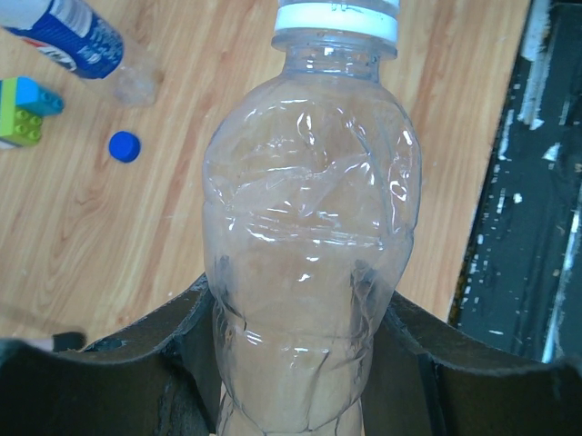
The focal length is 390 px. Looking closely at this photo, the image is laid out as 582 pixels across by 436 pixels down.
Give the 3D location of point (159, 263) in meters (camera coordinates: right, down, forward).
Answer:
(-0.124, 0.043, 0.374)

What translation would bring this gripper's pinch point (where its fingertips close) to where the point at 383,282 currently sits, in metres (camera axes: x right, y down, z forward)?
(0.020, -0.004, -0.058)

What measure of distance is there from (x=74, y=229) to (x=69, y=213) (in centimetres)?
1.9

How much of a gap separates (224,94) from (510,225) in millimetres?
280

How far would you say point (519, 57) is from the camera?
320mm

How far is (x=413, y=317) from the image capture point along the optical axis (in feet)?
0.302

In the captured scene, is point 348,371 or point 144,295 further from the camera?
point 144,295

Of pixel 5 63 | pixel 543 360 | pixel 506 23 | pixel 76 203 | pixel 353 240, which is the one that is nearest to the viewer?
pixel 353 240

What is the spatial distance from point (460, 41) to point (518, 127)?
0.090 meters

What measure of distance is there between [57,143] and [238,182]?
1.371 ft

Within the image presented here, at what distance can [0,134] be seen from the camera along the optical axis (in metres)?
0.409

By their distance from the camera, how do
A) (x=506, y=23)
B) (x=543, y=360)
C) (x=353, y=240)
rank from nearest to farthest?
1. (x=353, y=240)
2. (x=543, y=360)
3. (x=506, y=23)

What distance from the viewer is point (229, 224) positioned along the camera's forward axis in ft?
0.308

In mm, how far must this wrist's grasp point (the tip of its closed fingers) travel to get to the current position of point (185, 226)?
245

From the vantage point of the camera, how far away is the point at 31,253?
16.31 inches

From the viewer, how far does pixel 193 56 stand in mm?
400

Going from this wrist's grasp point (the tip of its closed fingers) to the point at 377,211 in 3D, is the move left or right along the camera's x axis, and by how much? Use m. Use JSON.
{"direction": "right", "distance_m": 0.018}

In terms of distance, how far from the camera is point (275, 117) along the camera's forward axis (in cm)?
9.2

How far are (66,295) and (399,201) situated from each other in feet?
1.318

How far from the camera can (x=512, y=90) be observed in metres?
0.317

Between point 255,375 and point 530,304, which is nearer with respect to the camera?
point 255,375

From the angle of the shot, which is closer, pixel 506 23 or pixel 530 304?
pixel 530 304

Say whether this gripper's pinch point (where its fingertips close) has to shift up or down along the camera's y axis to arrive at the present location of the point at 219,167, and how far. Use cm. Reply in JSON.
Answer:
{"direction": "up", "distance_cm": 3.1}

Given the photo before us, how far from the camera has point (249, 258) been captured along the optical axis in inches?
3.58

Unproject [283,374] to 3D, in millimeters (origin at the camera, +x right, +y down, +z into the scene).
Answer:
(-2, 35, 88)

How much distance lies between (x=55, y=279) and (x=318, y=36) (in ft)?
1.346

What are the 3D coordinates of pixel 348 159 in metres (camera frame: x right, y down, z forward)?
(0.013, -0.013, 0.089)
